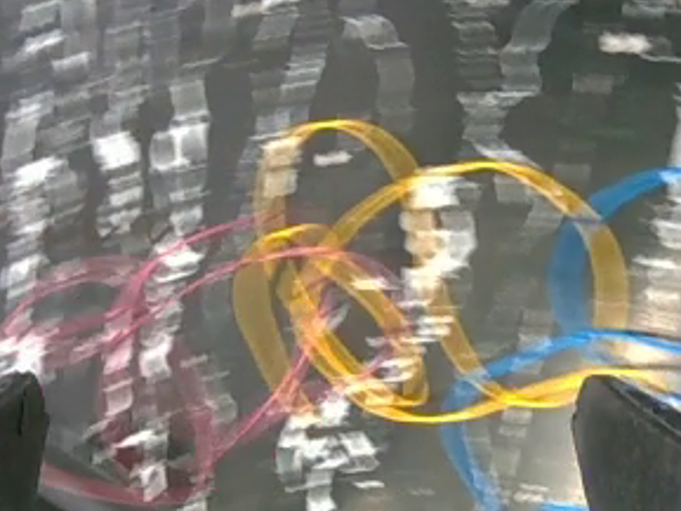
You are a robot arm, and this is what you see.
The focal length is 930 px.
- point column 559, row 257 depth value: 0.338 m
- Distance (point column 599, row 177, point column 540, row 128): 0.030 m
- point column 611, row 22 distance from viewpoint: 0.326 m
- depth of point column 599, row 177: 0.328 m
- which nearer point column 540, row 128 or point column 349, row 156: point column 540, row 128
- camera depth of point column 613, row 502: 0.130 m
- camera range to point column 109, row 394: 0.517 m
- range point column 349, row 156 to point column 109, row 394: 0.214 m
